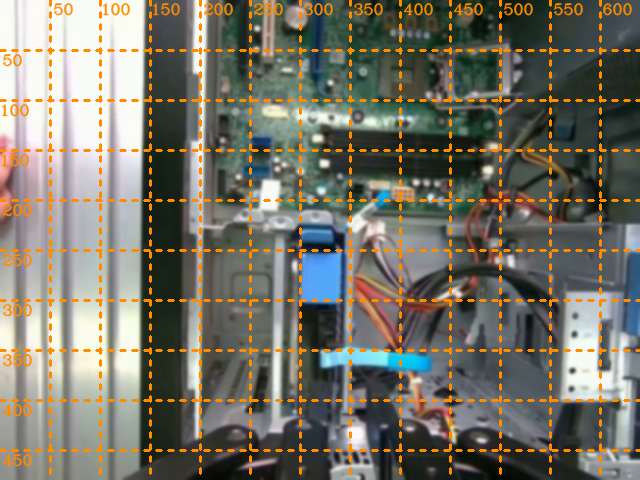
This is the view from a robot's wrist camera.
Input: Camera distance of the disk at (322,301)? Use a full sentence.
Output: From where the picture was taken, the disk at (322,301) is about 0.207 metres away.
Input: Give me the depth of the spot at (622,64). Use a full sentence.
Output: The estimated depth of the spot at (622,64) from the camera is 0.255 metres.
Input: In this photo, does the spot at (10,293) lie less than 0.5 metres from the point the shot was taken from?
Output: Yes
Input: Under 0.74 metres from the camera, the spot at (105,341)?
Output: Yes
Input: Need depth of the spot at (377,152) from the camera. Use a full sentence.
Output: The spot at (377,152) is at a depth of 0.345 metres.
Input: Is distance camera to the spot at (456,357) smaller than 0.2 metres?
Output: No
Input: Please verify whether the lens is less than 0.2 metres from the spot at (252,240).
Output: No
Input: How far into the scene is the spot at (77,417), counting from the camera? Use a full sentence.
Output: The range from the camera to the spot at (77,417) is 0.354 metres.
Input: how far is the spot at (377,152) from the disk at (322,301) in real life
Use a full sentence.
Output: From the disk at (322,301) to the spot at (377,152) it is 0.184 metres.
